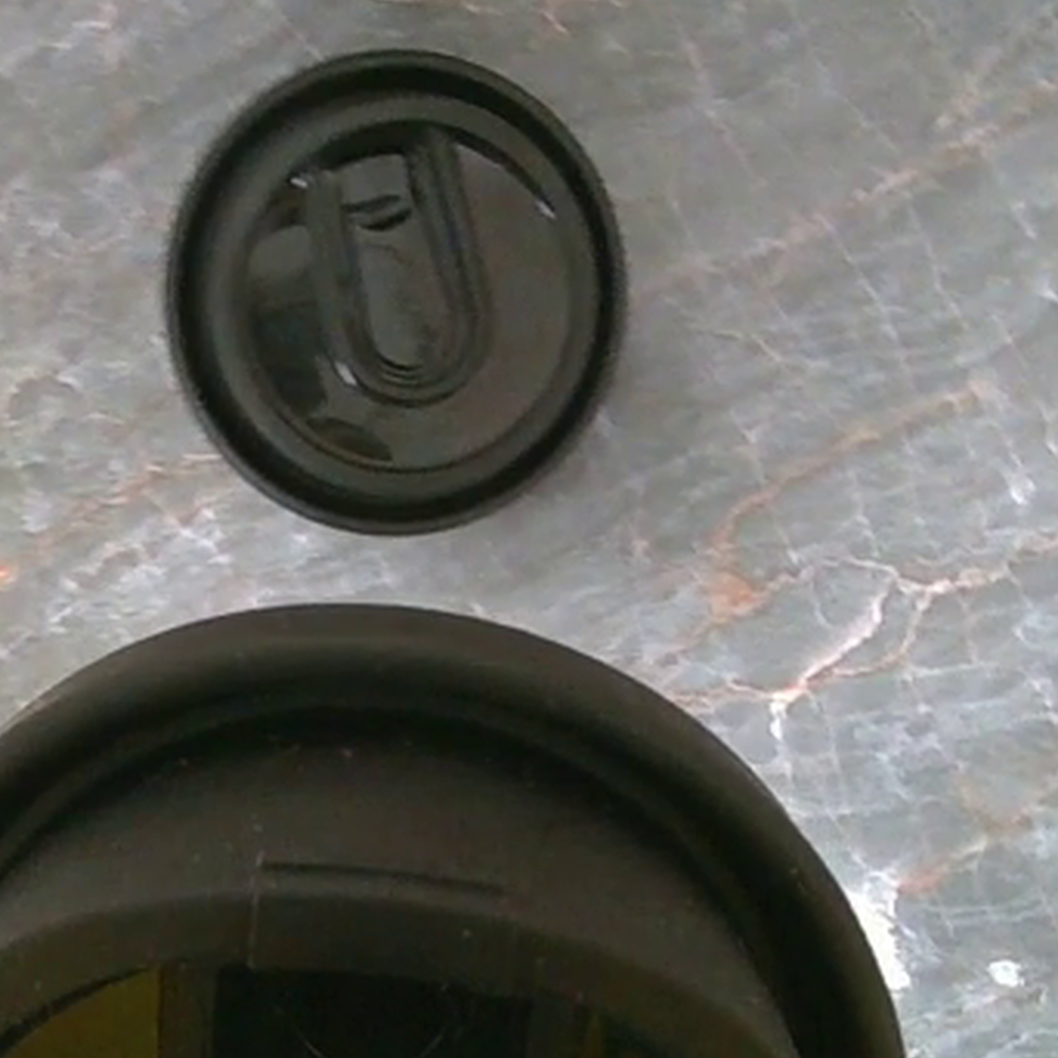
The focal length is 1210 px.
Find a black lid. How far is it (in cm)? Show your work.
Position in the image: (394, 255)
Endpoints: (395, 54), (395, 530)
Span in the image = 530 - 54 = 476 px
True span ~ 8.7 cm
Distance from the camera = focal length * true span / span in the image = 1210 * 8.7 / 476 = 22.1 cm
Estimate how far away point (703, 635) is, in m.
0.285
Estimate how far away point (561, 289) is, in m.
0.220
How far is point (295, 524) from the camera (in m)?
0.304
